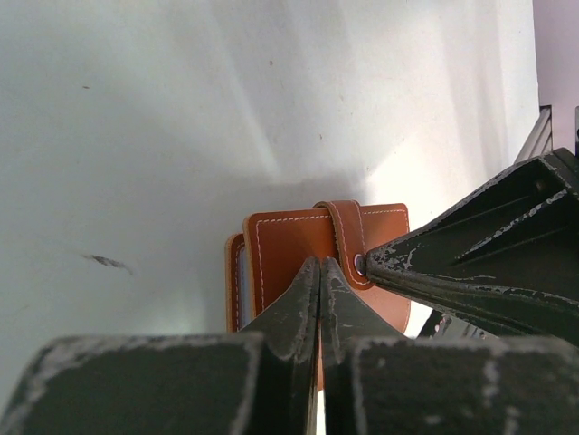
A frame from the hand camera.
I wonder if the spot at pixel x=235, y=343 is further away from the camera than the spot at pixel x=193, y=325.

No.

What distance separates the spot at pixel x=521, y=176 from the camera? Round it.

It's 14 centimeters away.

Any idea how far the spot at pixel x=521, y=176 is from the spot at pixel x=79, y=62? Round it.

Somewhere around 15 centimeters.

